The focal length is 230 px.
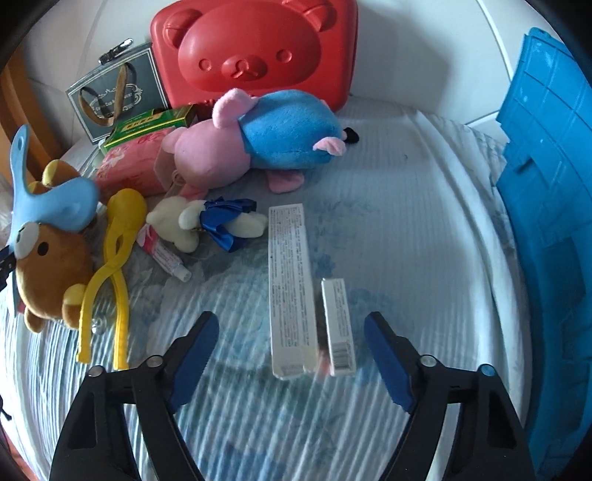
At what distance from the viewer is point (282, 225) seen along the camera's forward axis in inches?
7.71

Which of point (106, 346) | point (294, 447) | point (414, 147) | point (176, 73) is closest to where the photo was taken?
point (294, 447)

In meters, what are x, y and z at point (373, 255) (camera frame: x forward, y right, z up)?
(0.205, 0.078, -0.003)

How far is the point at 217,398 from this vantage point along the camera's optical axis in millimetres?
146

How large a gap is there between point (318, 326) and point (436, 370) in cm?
11.6

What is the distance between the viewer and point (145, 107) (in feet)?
0.98

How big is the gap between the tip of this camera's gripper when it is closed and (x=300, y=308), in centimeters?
3.3

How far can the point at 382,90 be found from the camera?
0.36m

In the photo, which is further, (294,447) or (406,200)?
(406,200)

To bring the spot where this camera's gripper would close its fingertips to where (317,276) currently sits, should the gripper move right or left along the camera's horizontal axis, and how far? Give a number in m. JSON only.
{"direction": "right", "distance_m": 0.021}

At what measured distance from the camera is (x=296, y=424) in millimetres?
136

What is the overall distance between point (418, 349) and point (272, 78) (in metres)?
0.35

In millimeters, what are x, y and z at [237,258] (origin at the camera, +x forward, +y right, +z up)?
(205, -49, -5)

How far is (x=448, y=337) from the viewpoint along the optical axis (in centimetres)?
16.2

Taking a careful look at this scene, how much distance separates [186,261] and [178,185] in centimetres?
9.9

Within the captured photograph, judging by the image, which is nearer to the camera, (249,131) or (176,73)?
(249,131)

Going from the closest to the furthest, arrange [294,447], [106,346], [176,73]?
[294,447] < [106,346] < [176,73]

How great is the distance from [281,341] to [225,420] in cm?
8.4

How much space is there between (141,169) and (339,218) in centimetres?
22.9

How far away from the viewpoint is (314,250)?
0.21m

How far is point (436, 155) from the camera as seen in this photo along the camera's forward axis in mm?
274

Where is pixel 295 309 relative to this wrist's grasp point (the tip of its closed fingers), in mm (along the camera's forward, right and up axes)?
(31, 2, -5)

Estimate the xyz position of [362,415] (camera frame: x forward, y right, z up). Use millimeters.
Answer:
(138, 56, -127)

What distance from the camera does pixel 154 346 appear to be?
164 millimetres

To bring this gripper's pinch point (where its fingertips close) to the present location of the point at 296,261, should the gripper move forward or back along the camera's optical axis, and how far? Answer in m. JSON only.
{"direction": "forward", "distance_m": 0.049}

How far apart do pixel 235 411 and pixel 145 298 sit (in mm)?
132

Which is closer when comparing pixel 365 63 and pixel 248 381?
pixel 248 381
